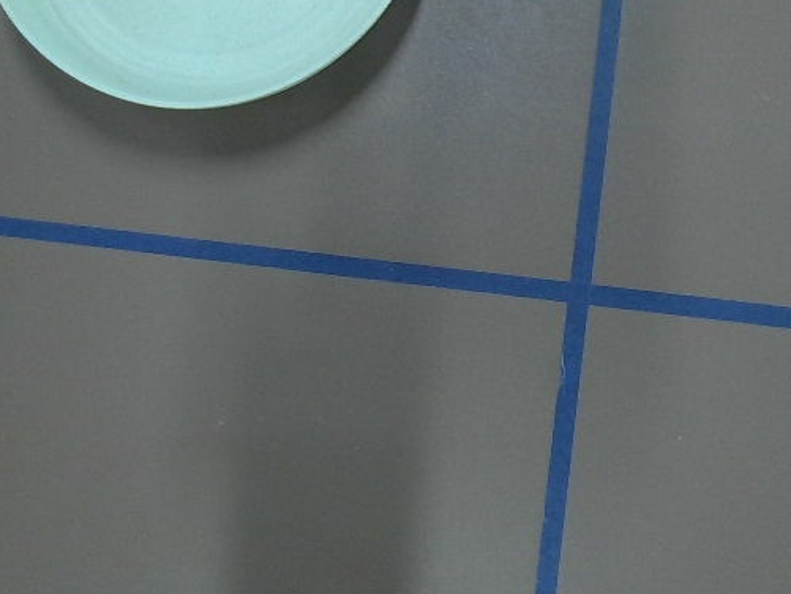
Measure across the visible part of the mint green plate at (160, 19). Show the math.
True span ≈ 17.9 cm
Edges: (13, 21), (374, 21)
Span in the image = 374 - 13 = 361 px
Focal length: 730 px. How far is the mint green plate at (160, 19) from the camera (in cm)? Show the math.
Depth = focal length * true span / span in the image = 730 * 17.9 / 361 = 36.2 cm
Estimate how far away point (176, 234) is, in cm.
37.7
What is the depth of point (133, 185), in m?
0.380
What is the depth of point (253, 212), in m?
0.374
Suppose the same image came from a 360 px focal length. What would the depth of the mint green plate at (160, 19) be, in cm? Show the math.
Depth = focal length * true span / span in the image = 360 * 17.9 / 361 = 17.9 cm
